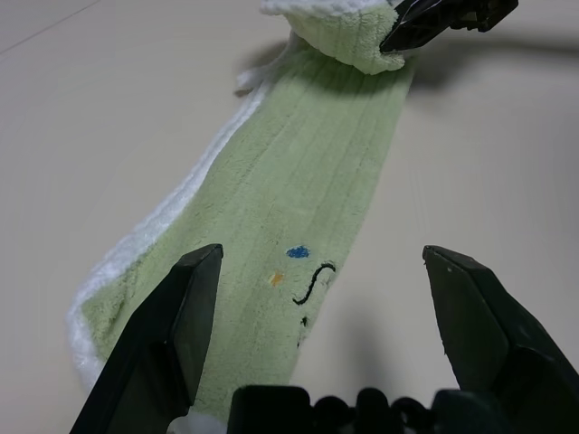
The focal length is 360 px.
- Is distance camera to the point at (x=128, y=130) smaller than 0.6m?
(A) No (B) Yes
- B
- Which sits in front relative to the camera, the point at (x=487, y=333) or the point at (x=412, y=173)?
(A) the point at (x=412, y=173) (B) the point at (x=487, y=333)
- B
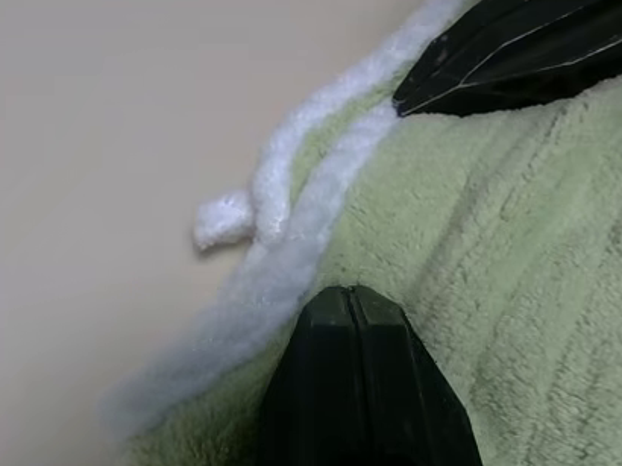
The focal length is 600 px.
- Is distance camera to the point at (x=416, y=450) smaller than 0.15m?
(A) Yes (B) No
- A
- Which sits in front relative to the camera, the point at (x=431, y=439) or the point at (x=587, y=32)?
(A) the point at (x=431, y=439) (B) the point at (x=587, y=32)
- A
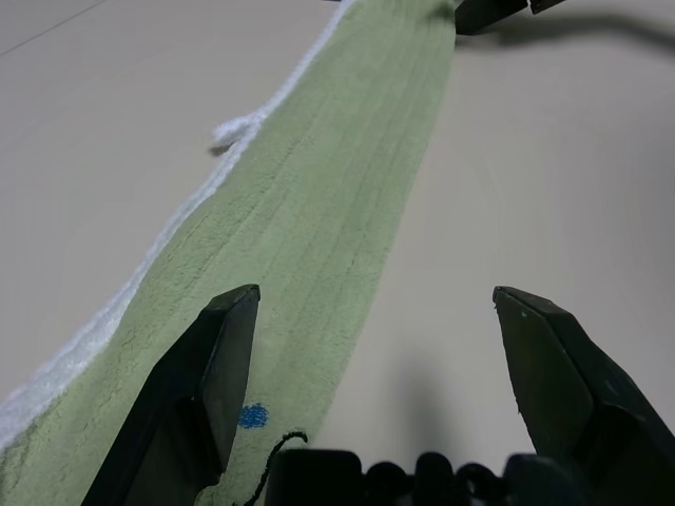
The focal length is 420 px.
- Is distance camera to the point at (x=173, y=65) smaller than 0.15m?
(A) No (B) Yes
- A
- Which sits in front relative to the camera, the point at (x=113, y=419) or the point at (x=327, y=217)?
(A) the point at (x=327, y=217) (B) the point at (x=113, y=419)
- B
